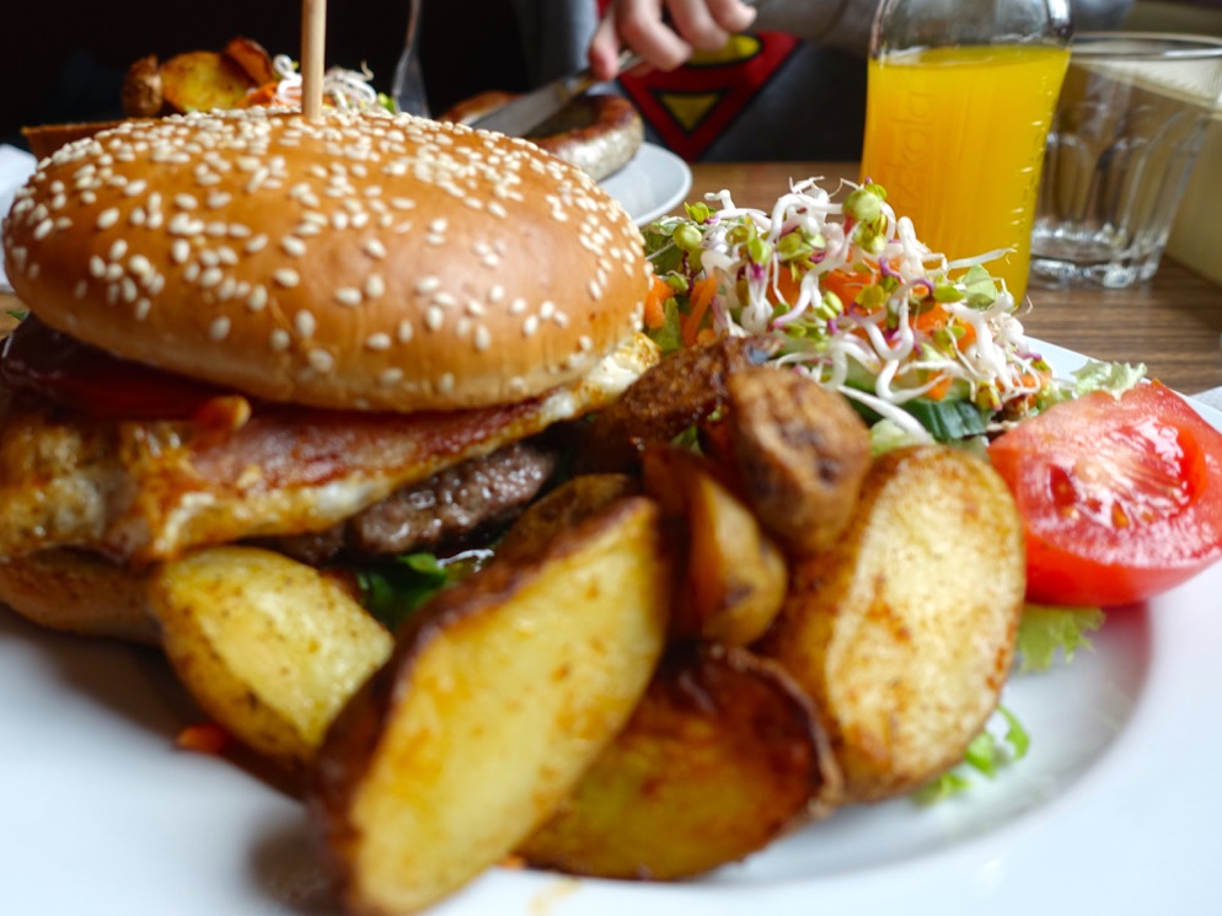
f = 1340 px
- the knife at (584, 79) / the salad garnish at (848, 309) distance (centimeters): 25.2
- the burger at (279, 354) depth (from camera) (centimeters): 22.4
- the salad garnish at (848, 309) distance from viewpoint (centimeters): 31.6
